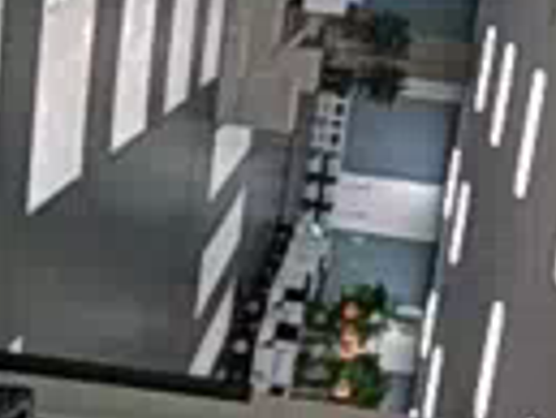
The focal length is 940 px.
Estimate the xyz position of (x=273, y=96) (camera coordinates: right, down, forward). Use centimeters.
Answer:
(-1.6, -81.1, 670.4)

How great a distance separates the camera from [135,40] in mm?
4275

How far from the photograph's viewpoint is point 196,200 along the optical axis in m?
6.493

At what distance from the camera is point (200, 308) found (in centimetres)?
732.5

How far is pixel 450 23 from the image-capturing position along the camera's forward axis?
1292.6 centimetres

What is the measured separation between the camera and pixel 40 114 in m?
3.287

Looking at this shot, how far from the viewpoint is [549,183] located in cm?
742.3

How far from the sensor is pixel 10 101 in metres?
3.022

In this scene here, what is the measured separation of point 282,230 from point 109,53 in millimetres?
9209

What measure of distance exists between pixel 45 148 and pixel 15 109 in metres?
0.341

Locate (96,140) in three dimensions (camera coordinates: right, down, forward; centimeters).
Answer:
(-73.2, -29.4, 396.3)

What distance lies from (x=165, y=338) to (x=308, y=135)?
309.52 inches

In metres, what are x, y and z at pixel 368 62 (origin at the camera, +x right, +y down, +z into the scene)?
(1.311, -2.107, 13.216)

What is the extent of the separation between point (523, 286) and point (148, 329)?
12.181 ft

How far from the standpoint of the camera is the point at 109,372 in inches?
115.90

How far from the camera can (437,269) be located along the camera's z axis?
44.671ft

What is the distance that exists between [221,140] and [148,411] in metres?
4.094

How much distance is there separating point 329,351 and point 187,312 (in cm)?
403.2
